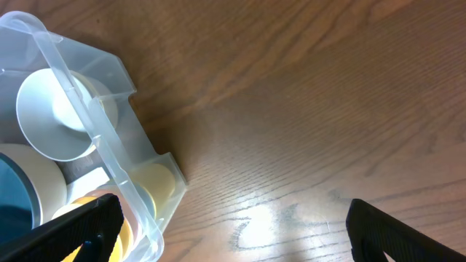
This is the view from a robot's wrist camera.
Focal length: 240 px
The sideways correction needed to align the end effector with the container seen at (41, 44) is 17.4 cm left.
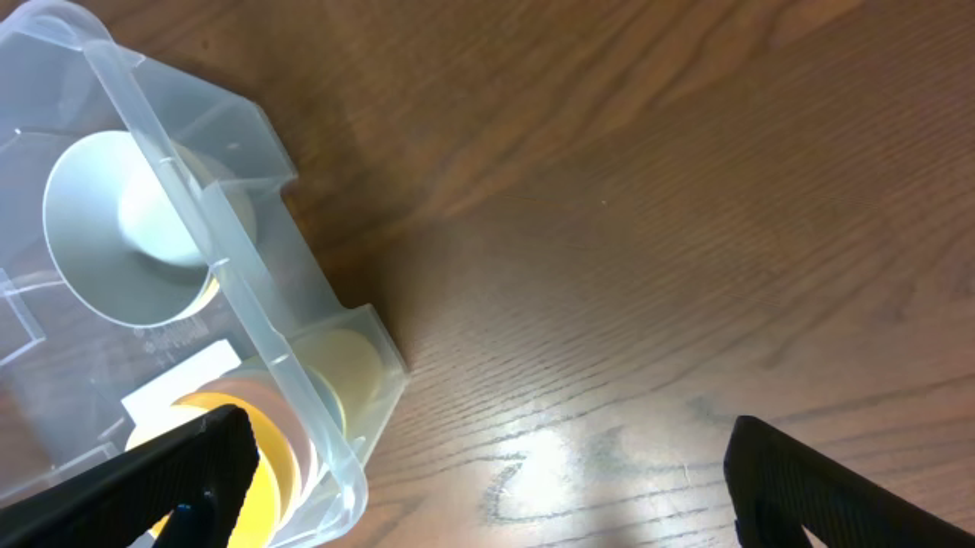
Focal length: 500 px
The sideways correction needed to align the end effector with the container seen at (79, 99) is 23.2 cm left.
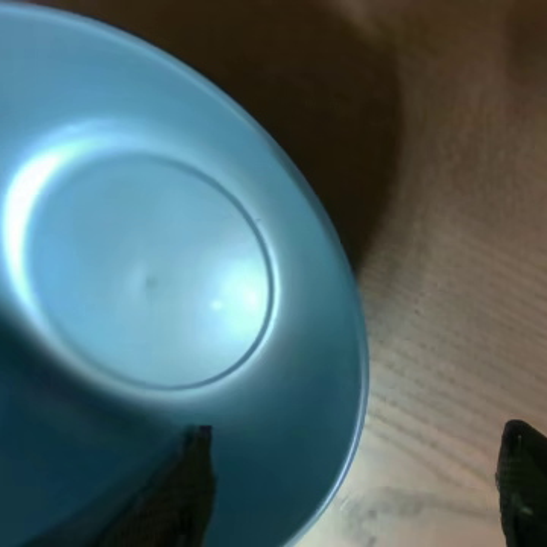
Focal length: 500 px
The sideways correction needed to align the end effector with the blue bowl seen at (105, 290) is 9.0 cm left.
